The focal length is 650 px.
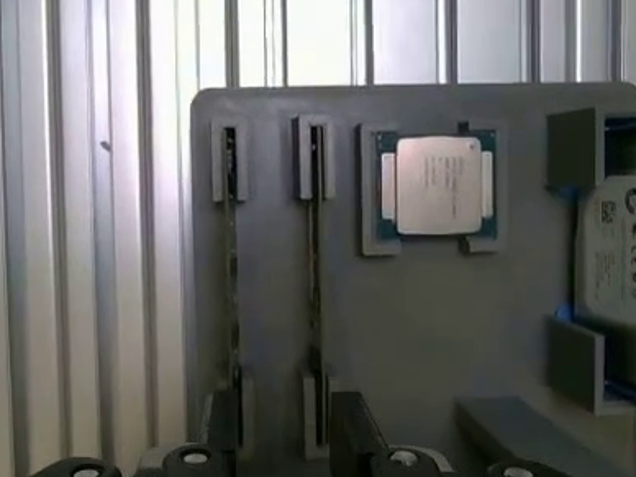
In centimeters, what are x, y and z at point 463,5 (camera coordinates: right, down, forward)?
(6.7, -10.8, 30.4)

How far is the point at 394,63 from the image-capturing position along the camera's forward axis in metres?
0.300

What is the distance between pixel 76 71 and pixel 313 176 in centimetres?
11.9

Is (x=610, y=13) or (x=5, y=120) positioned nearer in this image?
(x=5, y=120)

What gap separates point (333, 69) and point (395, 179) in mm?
59

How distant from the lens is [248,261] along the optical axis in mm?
289

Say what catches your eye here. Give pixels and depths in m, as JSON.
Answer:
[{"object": "grey holder", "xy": [418, 341], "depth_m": 0.305}, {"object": "ribbed metal table", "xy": [72, 225], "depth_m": 0.284}, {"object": "silver CPU", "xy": [435, 184], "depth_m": 0.286}]

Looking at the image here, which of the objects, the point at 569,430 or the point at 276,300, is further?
the point at 569,430

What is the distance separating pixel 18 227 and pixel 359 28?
0.182m

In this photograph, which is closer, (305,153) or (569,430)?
(305,153)

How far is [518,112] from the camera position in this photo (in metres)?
0.304

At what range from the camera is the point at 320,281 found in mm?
285

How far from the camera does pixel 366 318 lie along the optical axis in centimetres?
30.0

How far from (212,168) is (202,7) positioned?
0.081 metres

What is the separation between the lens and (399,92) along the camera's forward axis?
29.5cm

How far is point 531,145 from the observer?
0.306 meters

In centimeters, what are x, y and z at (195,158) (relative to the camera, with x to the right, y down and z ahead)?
(-5.5, -3.6, 28.4)

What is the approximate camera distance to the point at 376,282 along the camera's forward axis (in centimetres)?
29.9
